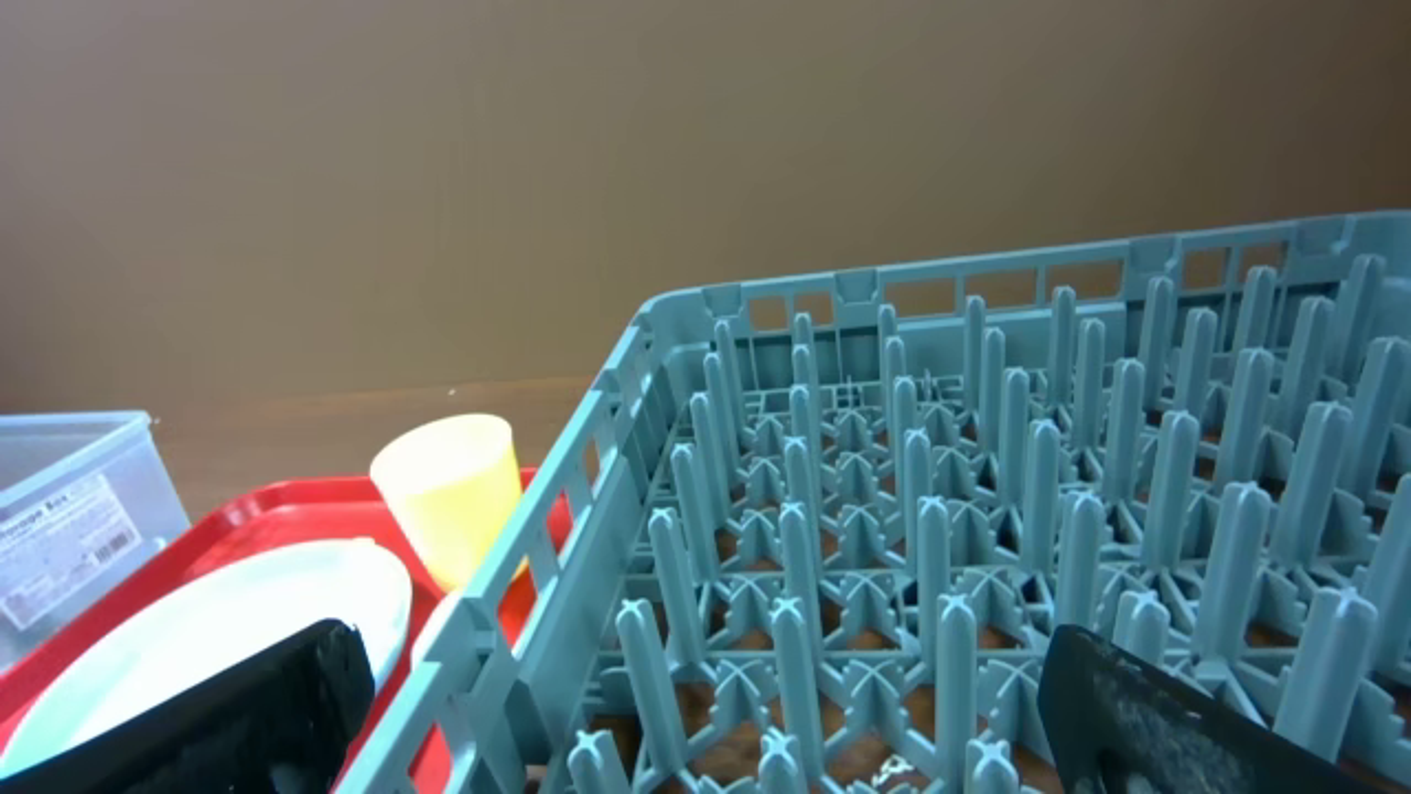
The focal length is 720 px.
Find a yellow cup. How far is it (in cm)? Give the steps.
Position in the image: (453, 497)
Edge pixels: (402, 530), (516, 459)
Size in the image = √((516 - 402)² + (530 - 459)²) = 134 px
Actual size ≈ 7.0 cm
Depth = focal length · actual size / size in the image = 720 · 7.0 / 134 = 37.6 cm
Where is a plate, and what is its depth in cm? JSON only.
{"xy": [221, 640], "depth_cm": 39.5}
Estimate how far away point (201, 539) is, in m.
0.497
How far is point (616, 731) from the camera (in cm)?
30.5
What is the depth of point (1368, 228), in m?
0.425
